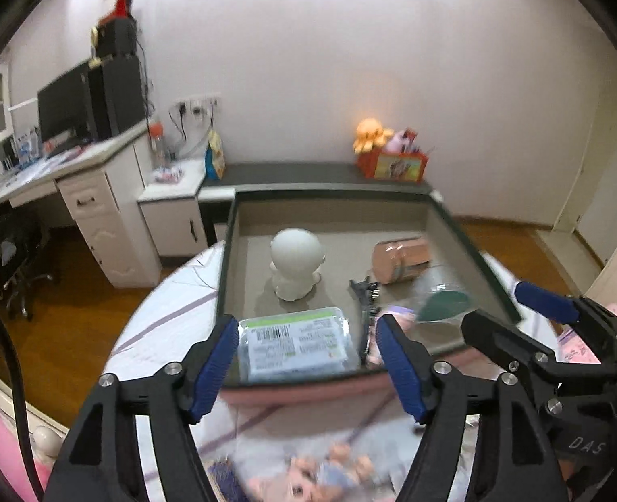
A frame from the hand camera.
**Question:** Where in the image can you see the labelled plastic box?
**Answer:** (296,343)

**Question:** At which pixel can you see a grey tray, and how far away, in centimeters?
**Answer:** (451,225), 28 centimetres

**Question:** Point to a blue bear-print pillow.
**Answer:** I can't find the blue bear-print pillow in this picture.

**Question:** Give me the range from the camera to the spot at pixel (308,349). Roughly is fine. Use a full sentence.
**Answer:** The image puts the spot at pixel (308,349) at a depth of 17 centimetres.

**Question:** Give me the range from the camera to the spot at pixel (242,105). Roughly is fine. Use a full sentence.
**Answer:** From the lens, the spot at pixel (242,105) is about 102 centimetres away.

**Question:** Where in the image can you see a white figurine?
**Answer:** (296,266)

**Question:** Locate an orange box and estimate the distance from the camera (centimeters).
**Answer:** (395,165), 110 centimetres

